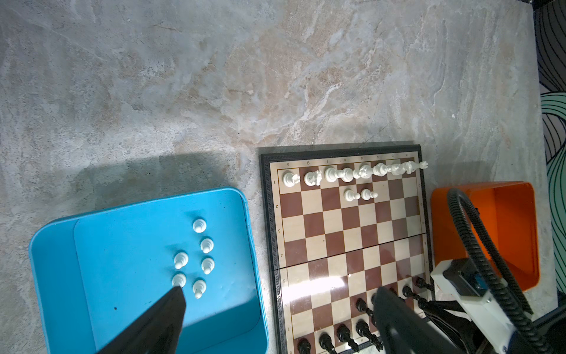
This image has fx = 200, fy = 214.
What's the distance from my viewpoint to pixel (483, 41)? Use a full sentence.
The camera is separated from pixel (483, 41) by 0.429 m.
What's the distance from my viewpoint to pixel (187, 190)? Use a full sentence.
The camera is separated from pixel (187, 190) by 0.253 m.
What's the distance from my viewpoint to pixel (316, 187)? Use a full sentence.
The camera is separated from pixel (316, 187) by 0.288 m.
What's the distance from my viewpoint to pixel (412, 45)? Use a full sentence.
The camera is separated from pixel (412, 45) by 0.369 m.
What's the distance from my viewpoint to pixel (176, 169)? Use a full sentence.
The camera is separated from pixel (176, 169) by 0.250 m.
